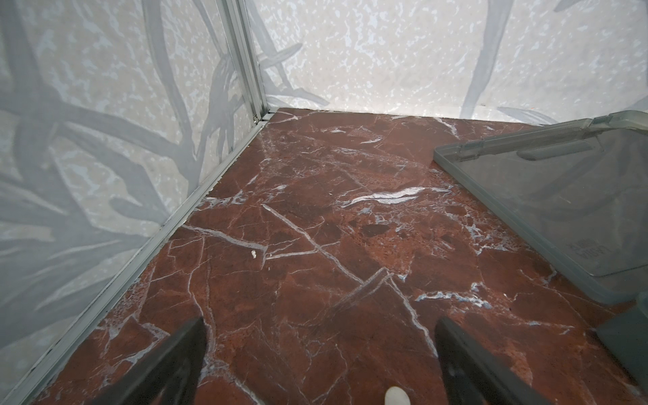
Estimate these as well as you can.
Input: camera to point <566, 173> distance pls
Use cm. Answer in JSON.
Output: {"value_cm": 26.0}
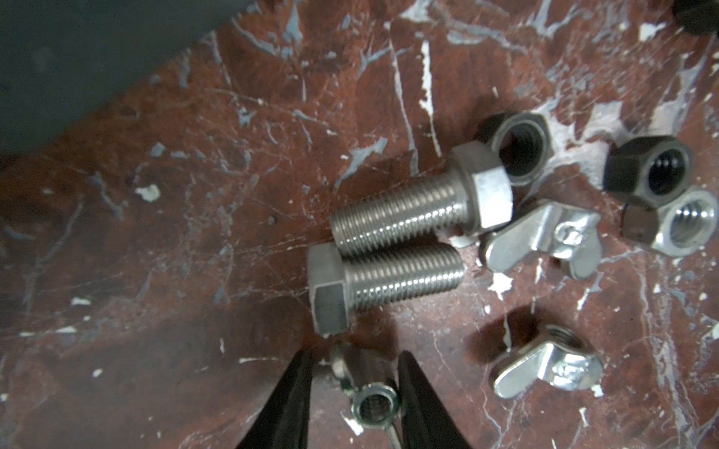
Input: camera to point <100, 106> distance pls
Use cm. Answer in JSON.
Output: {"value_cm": 7.1}
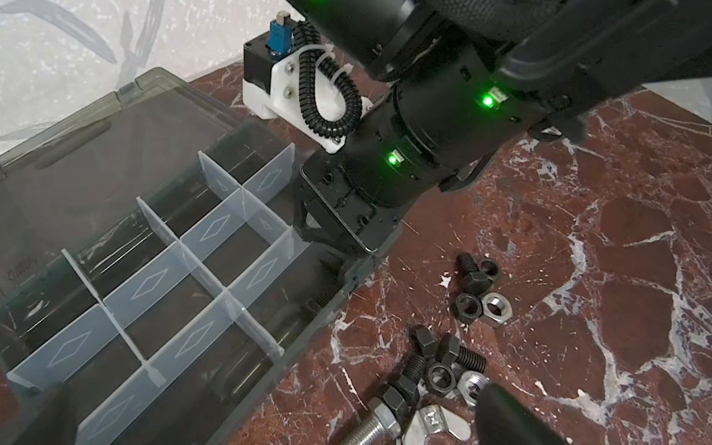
Input: camera to point <681, 0> distance pls
Use cm. Answer in JSON.
Output: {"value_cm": 11.7}
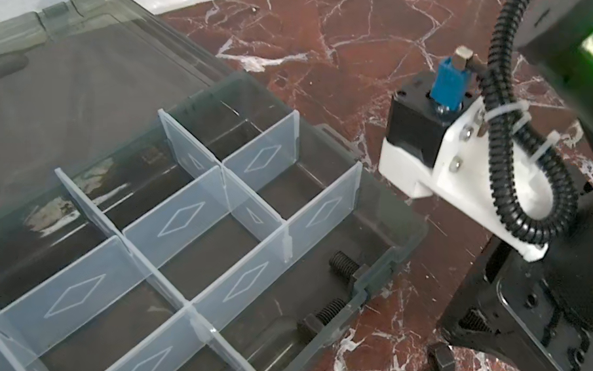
Input: camera to point <63, 224> distance pls
Use cm. Answer in JSON.
Output: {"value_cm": 34.6}
